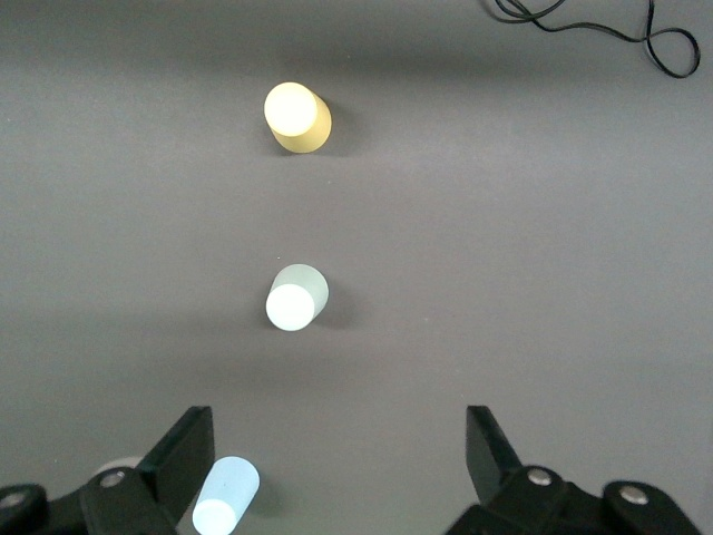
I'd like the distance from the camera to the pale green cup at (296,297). 49.4 centimeters
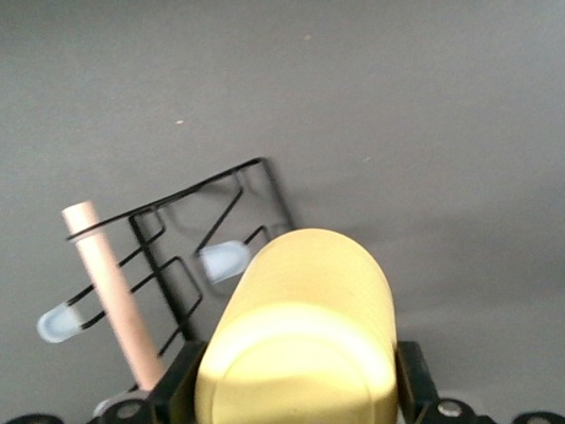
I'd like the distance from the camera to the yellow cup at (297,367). 13.2 centimeters
